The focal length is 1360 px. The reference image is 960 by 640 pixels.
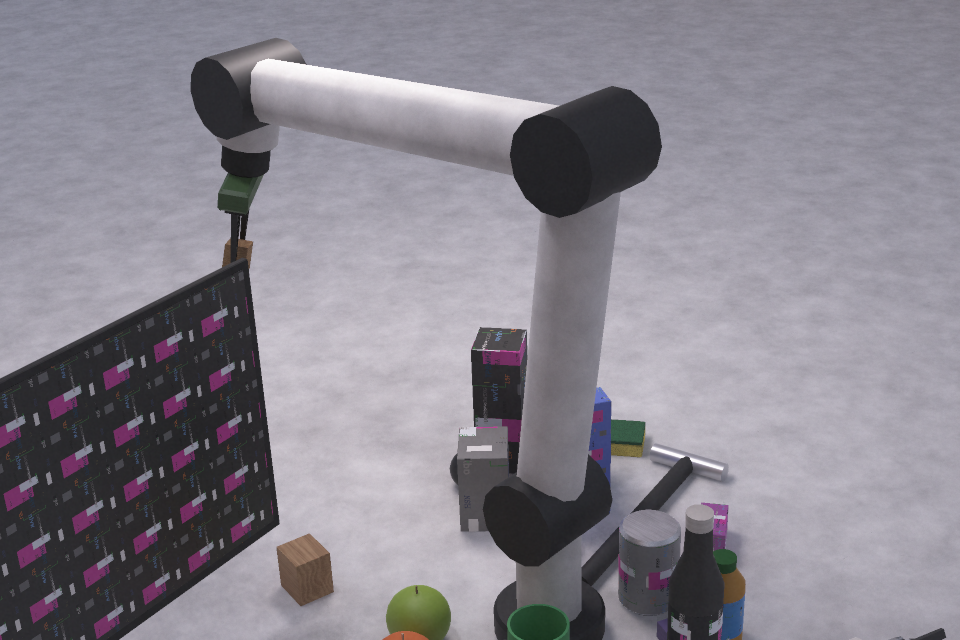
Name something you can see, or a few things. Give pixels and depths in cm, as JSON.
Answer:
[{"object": "block", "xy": [305, 569], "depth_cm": 167.2}, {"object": "bottle", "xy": [696, 582], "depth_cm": 145.7}]

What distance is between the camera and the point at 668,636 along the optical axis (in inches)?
59.53

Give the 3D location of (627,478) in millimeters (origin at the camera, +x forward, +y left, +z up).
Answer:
(1921, -209, -224)

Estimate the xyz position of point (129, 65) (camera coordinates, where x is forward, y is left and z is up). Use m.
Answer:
(3.921, 1.013, 0.735)

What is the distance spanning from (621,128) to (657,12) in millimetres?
3098

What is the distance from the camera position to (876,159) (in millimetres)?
3026

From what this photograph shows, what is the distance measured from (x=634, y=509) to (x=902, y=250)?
1.05m

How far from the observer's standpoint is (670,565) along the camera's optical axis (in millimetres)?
1621

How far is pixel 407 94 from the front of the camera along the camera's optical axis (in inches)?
57.20

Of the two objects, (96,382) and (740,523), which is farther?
(740,523)

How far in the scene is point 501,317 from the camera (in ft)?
7.83

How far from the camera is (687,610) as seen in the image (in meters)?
1.47

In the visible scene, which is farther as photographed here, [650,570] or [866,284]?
[866,284]

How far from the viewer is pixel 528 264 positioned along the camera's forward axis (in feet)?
8.48

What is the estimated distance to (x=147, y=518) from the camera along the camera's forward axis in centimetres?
142.3

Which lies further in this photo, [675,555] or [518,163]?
[675,555]

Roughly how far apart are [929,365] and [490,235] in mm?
915

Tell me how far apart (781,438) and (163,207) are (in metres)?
1.51
